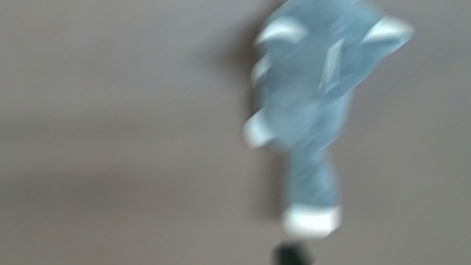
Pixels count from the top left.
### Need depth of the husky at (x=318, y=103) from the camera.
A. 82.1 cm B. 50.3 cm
B.

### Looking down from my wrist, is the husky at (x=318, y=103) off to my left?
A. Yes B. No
B.

